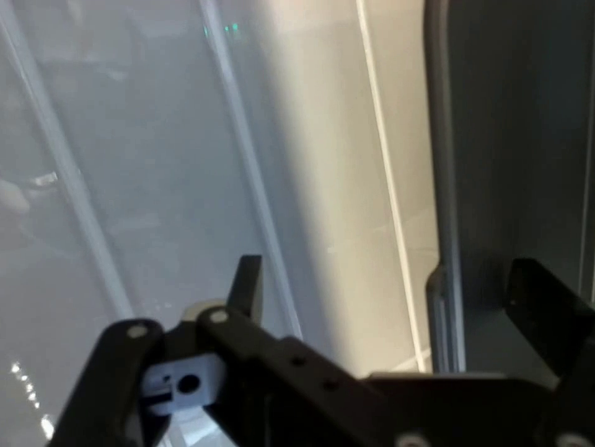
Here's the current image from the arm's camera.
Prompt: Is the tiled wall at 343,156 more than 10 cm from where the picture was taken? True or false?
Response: true

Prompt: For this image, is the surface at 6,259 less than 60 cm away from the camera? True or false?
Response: true

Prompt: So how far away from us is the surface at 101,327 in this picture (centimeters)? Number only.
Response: 27.5

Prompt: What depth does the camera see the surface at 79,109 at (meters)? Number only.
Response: 0.247

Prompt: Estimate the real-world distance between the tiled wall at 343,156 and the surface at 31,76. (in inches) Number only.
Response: 7.7

